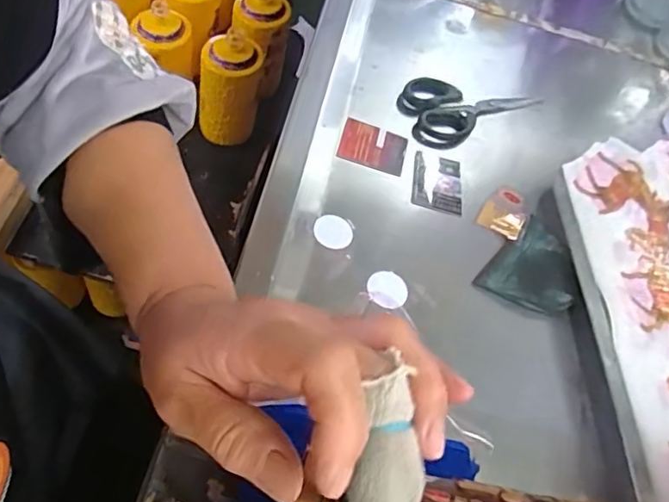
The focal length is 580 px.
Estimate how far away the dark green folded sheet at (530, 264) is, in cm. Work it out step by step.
Edges: (538, 218), (473, 286)
Physical size: about 6.7 cm
Size in the image = sqrt((538 - 473)^2 + (286 - 218)^2) = 94 px
Depth = focal length * physical size / size in the image = 580 * 6.7 / 94 = 41.3 cm
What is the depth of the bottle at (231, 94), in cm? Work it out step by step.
Edges: (235, 30), (222, 146)
Physical size: about 17.0 cm
Size in the image = sqrt((235 - 222)^2 + (146 - 30)^2) = 117 px
Depth = focal length * physical size / size in the image = 580 * 17.0 / 117 = 84.3 cm
